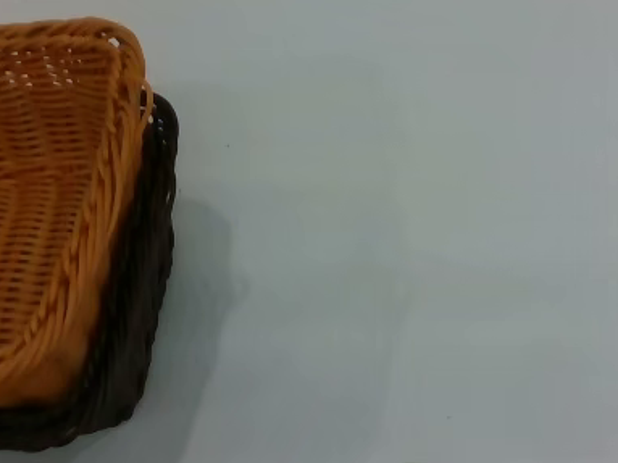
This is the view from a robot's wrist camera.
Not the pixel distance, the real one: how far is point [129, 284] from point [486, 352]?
18.7 centimetres.
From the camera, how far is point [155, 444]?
51.0 centimetres.
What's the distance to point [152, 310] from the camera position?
51.3 centimetres.
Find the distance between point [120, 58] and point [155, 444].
19.8 centimetres.
